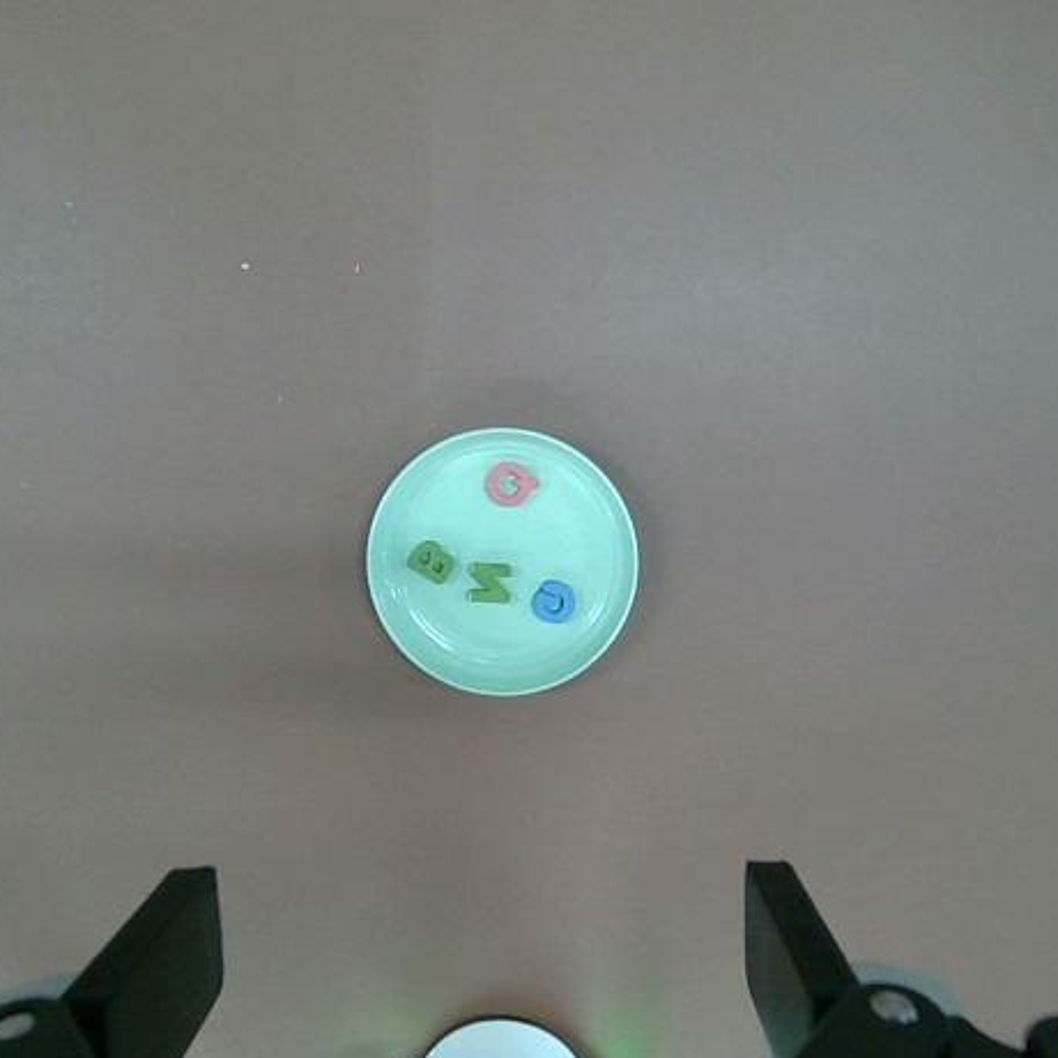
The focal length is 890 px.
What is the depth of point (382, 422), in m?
0.66
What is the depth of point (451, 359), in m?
0.65
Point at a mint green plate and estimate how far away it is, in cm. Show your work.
Pixel: (502, 541)
Opposite edges: (369, 562), (638, 562)
Apparent size = 638 - 369 = 269 px
True size: about 19.7 cm
Distance = focal length * true size / apparent size = 890 * 19.7 / 269 = 65.2 cm
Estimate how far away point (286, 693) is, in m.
0.69
